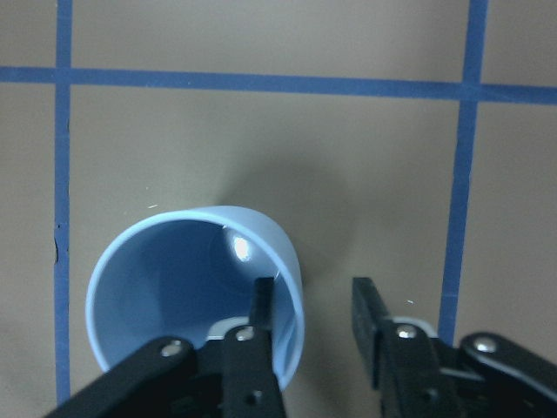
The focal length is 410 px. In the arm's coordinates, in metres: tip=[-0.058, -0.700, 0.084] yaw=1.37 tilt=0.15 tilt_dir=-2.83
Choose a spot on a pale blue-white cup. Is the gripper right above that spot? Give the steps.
Pale blue-white cup: pixel (177, 274)
Going straight down, the gripper lands at: (318, 262)
Offset right in the image ≈ -0.073 m
Offset up in the image ≈ 0.001 m
Image right, in the arm's axes = (cos(yaw), sin(yaw)) = (cos(1.37), sin(1.37)) = (0.199, 0.980)
Image up, in the arm's axes = (-sin(yaw), cos(yaw)) = (-0.980, 0.199)
Move = offset right × image right + offset up × image up = -0.073 × (0.199, 0.980) + 0.001 × (-0.980, 0.199) = (-0.016, -0.071) m
Goal = tip + move = (-0.058, -0.700) + (-0.016, -0.071) = (-0.074, -0.771) m
Distance to move = √((-0.016)² + (-0.071)²) = 0.073 m
Lined up (within 0.02 m)? 0.073 ≥ 0.02, so no
